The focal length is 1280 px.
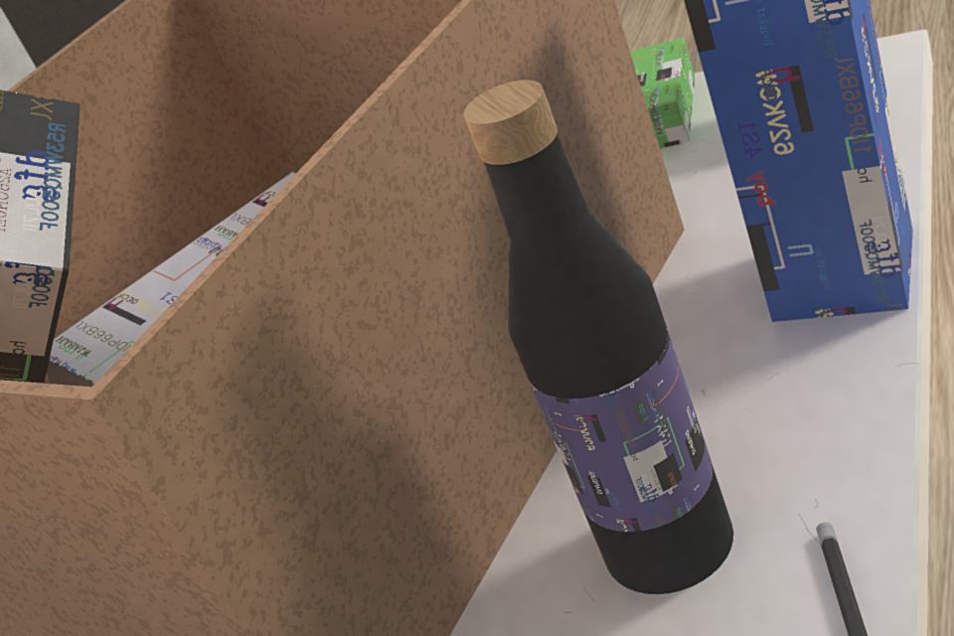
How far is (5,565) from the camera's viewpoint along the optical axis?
540mm

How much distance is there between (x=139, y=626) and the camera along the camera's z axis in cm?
51.6

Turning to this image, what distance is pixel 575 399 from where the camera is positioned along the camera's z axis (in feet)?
1.637

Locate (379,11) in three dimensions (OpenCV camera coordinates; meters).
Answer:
(-0.059, -0.185, 0.774)

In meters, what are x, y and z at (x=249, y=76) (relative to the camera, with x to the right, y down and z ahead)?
(-0.153, -0.163, 0.861)

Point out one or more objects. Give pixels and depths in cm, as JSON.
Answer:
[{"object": "bottle", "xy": [599, 359], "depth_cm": 48.6}]

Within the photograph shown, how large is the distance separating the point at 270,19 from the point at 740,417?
402 mm

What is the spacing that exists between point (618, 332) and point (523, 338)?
0.038 metres

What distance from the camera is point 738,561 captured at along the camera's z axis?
0.558 m

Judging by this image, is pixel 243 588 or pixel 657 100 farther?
pixel 657 100

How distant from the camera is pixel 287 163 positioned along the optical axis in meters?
0.901

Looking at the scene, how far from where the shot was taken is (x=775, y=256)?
65.5cm

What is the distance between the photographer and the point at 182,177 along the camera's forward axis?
2.737ft

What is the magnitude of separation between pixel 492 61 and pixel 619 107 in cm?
13.0

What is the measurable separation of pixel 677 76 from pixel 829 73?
301mm

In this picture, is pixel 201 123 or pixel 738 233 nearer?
pixel 738 233

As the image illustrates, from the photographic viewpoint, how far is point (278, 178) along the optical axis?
91.1cm

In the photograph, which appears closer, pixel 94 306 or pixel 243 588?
pixel 243 588
